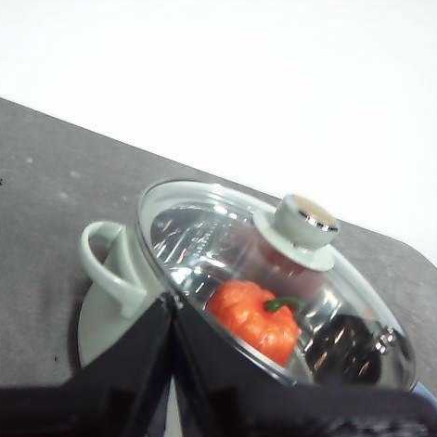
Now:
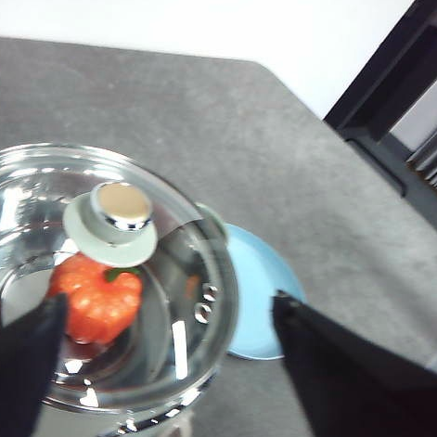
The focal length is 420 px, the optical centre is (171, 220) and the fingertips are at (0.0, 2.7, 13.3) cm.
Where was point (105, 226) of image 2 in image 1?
[296, 219]
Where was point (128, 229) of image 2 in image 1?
[317, 226]
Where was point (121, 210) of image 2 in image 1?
[312, 210]
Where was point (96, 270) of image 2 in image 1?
[257, 295]
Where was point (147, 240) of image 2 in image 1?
[327, 258]
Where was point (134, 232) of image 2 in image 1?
[320, 232]
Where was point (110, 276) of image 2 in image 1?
[271, 306]
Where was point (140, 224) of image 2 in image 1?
[326, 227]
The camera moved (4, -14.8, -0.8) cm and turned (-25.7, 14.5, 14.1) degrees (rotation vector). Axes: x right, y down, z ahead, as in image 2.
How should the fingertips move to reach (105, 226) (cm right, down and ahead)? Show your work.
Match in image 1: (296, 219)
Lens distortion: small
Without the rotation = (296, 219) rotated by (25.7, -14.5, -14.1) degrees = (165, 1)
Disparity in y = 1 - 226 = -225 px
Pixels from centre = 1 - 220 = -219 px
Depth = (focal length * move down - pixels from centre * move ahead) / disparity = (420 * (-14.8) - (-219) * (-0.8)) / (-225) = (-6216 - 175.2) / (-225) = -6391.2 / (-225) = 28.4 cm
Right of the camera = (x - centre x) * depth / focal length = (105 - 171) * 28.4 / 420 = -4.5 cm
Down from the camera = (y - centre y) * depth / focal length = (226 - 220) * 28.4 / 420 = 0.4 cm
From the fingertips = (right, down, depth) - fingertips = (-4.5, 0.4, 28.4) - (0.0, 2.7, 13.3) = (-4.5, -2.3, 15.1) cm
Between the fingers? no
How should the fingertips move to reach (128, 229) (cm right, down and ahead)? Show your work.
Match in image 1: (317, 226)
Lens distortion: small
Without the rotation = (317, 226) rotated by (25.7, -14.5, -14.1) degrees = (187, 5)
Disparity in y = 5 - 229 = -224 px
Pixels from centre = 5 - 220 = -215 px
Depth = (focal length * move down - pixels from centre * move ahead) / disparity = (420 * (-14.8) - (-215) * (-0.8)) / (-224) = (-6216 - 172) / (-224) = -6388 / (-224) = 28.5 cm
Right of the camera = (x - centre x) * depth / focal length = (128 - 171) * 28.5 / 420 = -2.9 cm
Down from the camera = (y - centre y) * depth / focal length = (229 - 220) * 28.5 / 420 = 0.6 cm
From the fingertips = (right, down, depth) - fingertips = (-2.9, 0.6, 28.5) - (0.0, 2.7, 13.3) = (-2.9, -2.1, 15.2) cm
Between the fingers? no
